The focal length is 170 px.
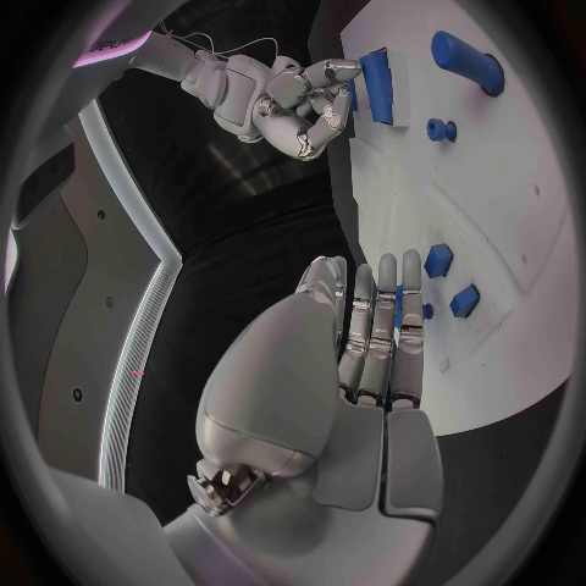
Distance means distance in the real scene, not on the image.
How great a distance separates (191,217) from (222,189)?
38.7cm

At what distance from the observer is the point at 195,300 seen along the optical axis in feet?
3.581

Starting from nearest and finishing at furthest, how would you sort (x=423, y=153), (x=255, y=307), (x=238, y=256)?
(x=423, y=153) → (x=255, y=307) → (x=238, y=256)

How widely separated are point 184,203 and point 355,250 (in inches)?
52.02

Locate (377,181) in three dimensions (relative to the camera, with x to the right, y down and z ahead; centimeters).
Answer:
(12.4, -13.2, 20.1)

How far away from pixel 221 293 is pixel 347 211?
2.907ft

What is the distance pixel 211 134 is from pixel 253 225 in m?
0.628

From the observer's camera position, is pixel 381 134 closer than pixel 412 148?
No

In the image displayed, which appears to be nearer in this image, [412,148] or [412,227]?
[412,148]

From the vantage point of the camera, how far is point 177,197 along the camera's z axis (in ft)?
3.386

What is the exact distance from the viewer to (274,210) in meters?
1.180

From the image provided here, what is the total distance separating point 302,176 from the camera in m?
1.000

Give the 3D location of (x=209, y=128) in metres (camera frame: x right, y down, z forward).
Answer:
(-0.526, -0.821, 0.746)

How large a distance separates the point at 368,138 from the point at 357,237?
0.230 m

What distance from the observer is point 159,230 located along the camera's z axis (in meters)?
1.116

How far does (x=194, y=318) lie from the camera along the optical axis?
101.8cm

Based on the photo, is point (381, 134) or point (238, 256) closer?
point (381, 134)

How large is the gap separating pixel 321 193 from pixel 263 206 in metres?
0.439

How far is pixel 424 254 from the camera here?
136 mm

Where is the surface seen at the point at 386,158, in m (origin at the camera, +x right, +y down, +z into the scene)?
(0.120, -0.140, 0.164)

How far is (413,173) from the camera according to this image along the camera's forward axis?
12.4 cm

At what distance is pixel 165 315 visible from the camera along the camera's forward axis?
115.4 cm

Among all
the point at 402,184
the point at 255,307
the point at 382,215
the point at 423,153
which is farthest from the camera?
the point at 255,307
